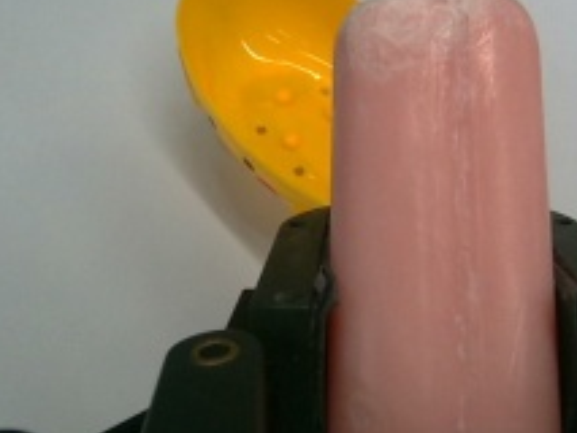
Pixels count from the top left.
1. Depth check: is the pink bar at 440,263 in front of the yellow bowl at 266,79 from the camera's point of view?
yes
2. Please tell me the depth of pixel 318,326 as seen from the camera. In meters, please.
0.075 meters
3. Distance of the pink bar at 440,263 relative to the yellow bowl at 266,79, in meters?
0.181 meters
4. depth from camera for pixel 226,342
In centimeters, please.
7.4 centimeters
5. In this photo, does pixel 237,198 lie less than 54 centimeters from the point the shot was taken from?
yes
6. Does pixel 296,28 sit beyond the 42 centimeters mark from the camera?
no
